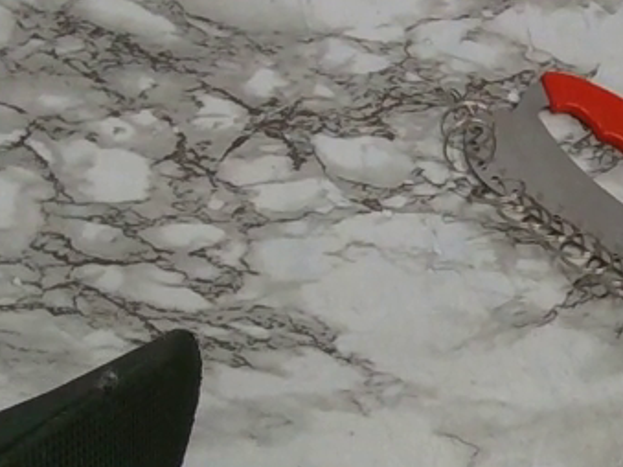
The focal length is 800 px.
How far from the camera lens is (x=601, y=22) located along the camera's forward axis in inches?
15.13

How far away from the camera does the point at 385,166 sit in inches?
12.32

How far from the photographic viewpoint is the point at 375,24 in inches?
13.53

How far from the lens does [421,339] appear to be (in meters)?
0.284

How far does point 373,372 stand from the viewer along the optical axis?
0.900 ft

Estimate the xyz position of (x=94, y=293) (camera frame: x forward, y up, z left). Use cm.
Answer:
(26.5, -1.9, 6.6)

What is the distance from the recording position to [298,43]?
0.328 metres

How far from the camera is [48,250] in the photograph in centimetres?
26.7

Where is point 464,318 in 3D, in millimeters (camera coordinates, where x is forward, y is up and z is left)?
(291, -32, -57)

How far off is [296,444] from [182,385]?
123mm

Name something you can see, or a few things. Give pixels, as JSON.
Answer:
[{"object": "keyring", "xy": [612, 192]}]

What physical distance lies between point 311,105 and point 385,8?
67mm

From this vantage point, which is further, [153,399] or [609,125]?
[609,125]

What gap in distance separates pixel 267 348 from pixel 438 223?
8.5cm

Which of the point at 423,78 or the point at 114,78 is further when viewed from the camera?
the point at 423,78

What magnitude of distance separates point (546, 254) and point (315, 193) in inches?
3.82

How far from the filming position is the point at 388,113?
32.5 cm
